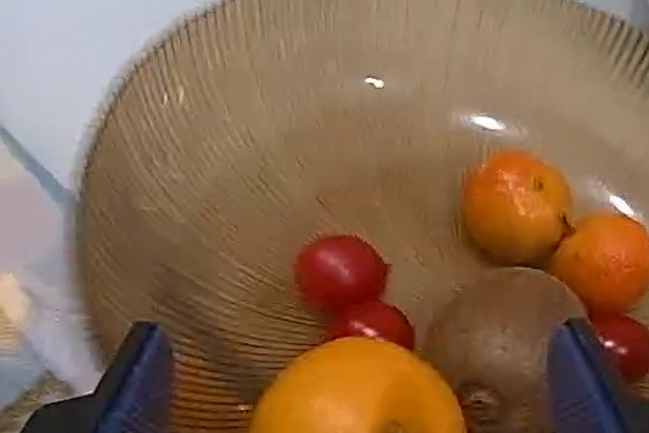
To widen the gap between the kiwi and the small red fruit seen at (338, 271) by nudging only the small red fruit seen at (338, 271), which side of the small red fruit seen at (338, 271) do you touch, right or left, in the camera's view?
=> right
If you trim the photo inward from its right edge, which gets cut off first, the kiwi or the small red fruit seen at (338, 271)?
=> the kiwi
